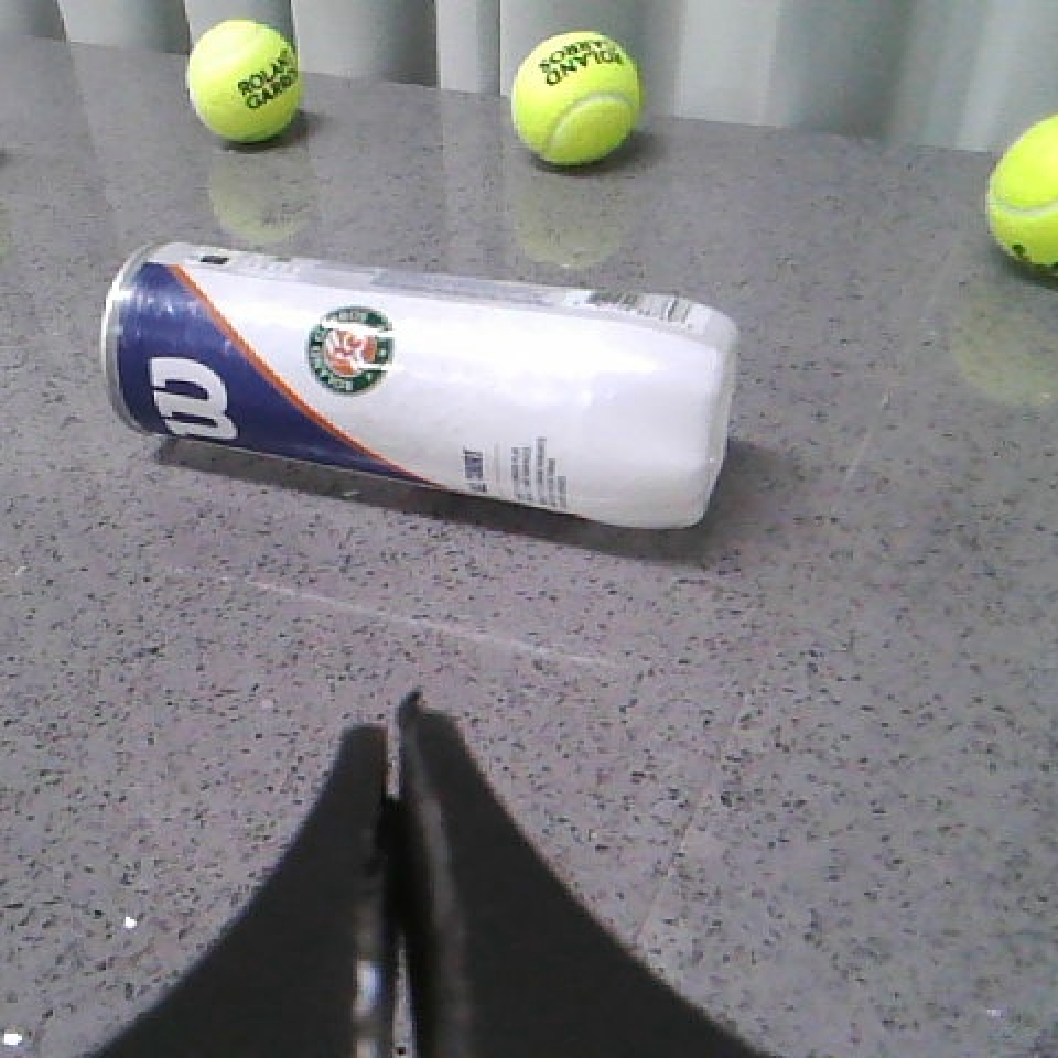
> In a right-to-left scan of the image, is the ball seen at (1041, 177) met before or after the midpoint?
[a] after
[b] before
b
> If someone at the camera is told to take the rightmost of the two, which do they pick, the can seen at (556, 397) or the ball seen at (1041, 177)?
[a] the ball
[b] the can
a
